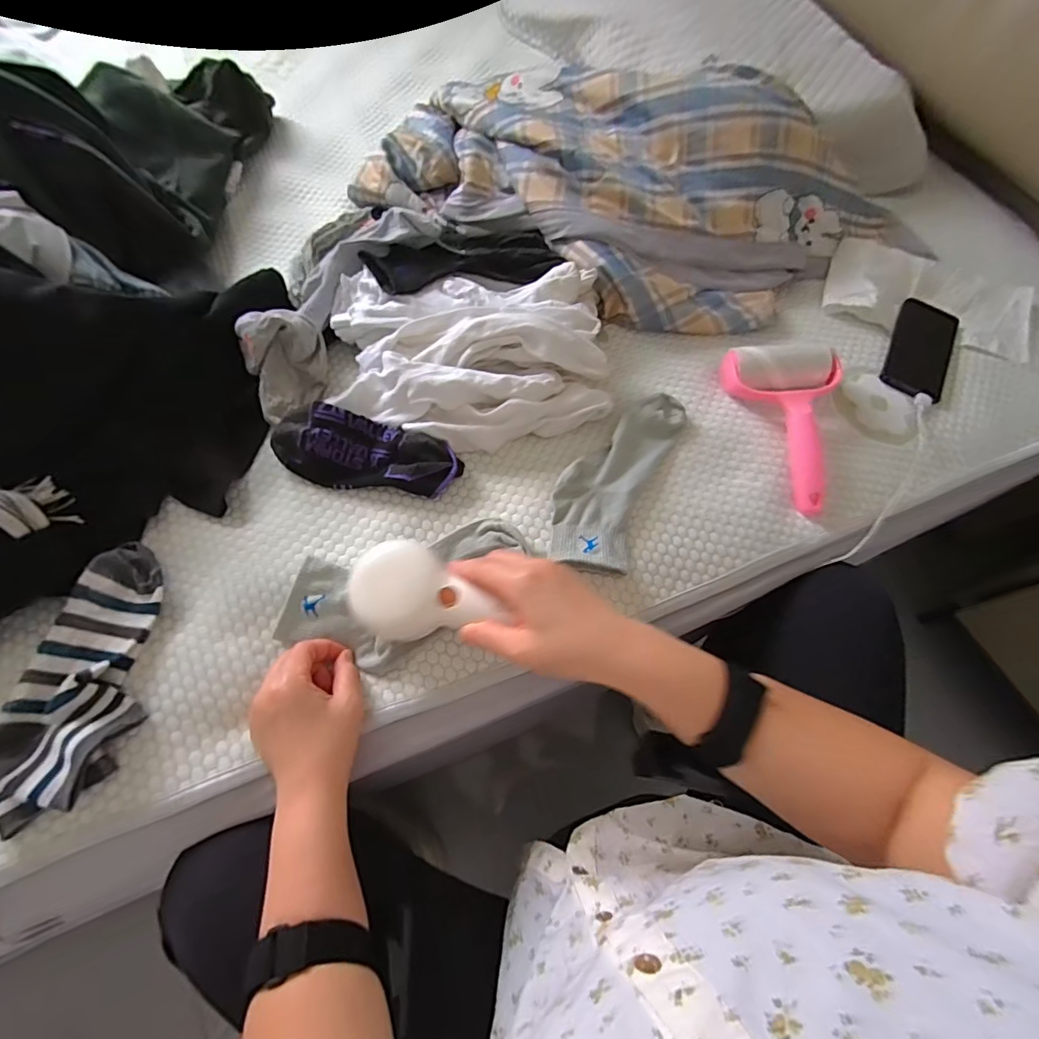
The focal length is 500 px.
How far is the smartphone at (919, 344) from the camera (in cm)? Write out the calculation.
Edge pixels: (933, 306), (907, 396)
Actual span across the line of sight ≈ 11.3 cm
Apparent span = √((933 - 907)² + (396 - 306)²) = 94 px
Depth = focal length × actual span / apparent span = 500 × 11.3 / 94 = 60.1 cm
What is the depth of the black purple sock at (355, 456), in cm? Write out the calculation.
Edge pixels: (272, 429), (451, 485)
Actual span across the line of sight ≈ 18.4 cm
Apparent span = √((451 - 272)² + (485 - 429)²) = 188 px
Depth = focal length × actual span / apparent span = 500 × 18.4 / 188 = 48.9 cm
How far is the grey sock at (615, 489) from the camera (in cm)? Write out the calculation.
Edge pixels: (659, 393), (586, 569)
Actual span across the line of sight ≈ 19.2 cm
Apparent span = √((659 - 586)² + (569 - 393)²) = 191 px
Depth = focal length × actual span / apparent span = 500 × 19.2 / 191 = 50.3 cm
